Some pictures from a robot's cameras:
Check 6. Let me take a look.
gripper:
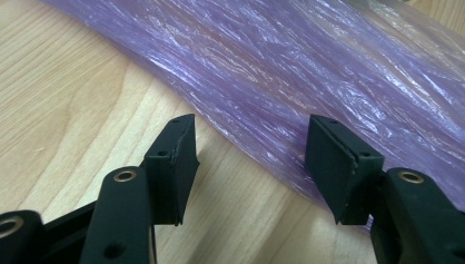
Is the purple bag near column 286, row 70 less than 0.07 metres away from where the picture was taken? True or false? False.
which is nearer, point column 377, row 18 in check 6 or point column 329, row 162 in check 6 point column 329, row 162 in check 6
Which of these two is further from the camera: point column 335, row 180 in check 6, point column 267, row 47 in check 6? point column 267, row 47 in check 6
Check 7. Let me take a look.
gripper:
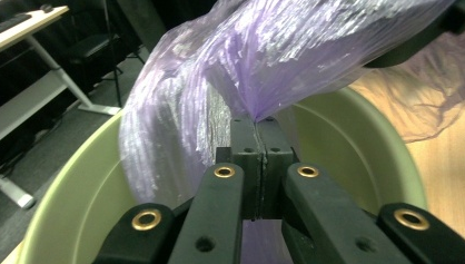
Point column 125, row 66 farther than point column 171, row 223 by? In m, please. 2.244
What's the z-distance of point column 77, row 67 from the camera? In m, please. 1.893
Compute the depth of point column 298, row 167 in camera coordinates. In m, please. 0.080
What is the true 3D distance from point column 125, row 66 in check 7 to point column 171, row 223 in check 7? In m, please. 2.546
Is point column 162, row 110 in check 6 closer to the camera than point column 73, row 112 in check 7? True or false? True.
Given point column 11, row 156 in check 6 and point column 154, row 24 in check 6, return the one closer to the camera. point column 11, row 156 in check 6
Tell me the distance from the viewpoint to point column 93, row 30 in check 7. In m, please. 2.079
